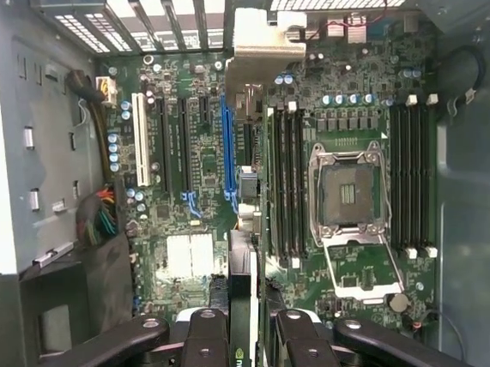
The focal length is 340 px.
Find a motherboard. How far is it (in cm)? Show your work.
Location: (341, 147)
Edge pixels: (125, 202), (433, 170)
Apparent size = sqrt((433 - 125)**2 + (202 - 170)**2) = 310 px
Actual size ~ 30.3 cm
Distance from the camera = focal length * actual size / apparent size = 340 * 30.3 / 310 = 33.2 cm
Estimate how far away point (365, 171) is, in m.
0.331
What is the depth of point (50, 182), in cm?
22.9
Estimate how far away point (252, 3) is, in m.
0.221
